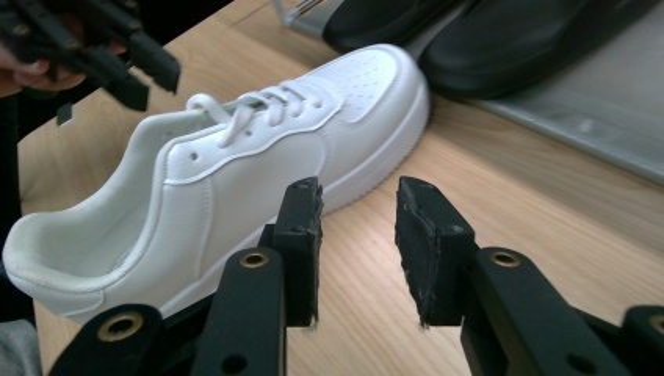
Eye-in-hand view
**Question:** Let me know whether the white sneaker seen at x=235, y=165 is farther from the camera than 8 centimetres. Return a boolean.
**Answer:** True

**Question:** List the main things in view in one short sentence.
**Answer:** A white sneaker, some black shoes, a wooden surface, a grey rack and black grippers are in view.

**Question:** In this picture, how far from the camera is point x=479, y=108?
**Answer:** 26.3 centimetres

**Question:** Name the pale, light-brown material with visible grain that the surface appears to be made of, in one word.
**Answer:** Wood

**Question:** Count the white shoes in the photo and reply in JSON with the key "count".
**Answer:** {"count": 1}

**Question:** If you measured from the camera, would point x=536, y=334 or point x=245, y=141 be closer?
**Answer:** Point x=536, y=334

